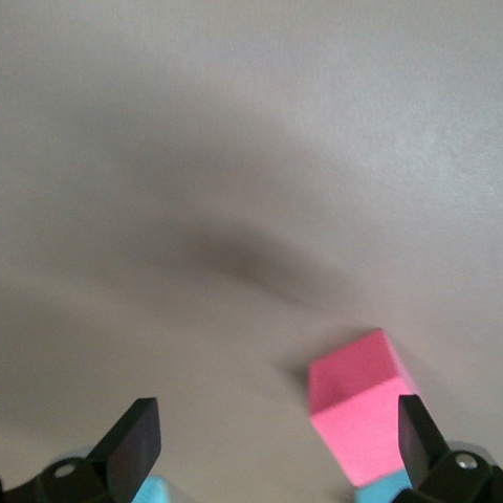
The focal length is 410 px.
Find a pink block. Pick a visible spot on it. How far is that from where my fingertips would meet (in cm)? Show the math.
Where the fingertips would meet: pixel (279, 400), depth ≈ 16.4 cm
Pink block: pixel (356, 383), depth ≈ 23.6 cm
Forward = object depth − fingertip depth = 23.6 − 16.4 = 7.2 cm
Right of the fingertips ≈ 4.0 cm
Down from the fingertips ≈ 1.6 cm
Distance = √(forward² + right² + down²) = √(7.2² + 4.0² + 1.6²) = 8.4 cm
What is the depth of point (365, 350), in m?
0.266
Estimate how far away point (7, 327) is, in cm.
28.6
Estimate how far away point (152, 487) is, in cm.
31.5
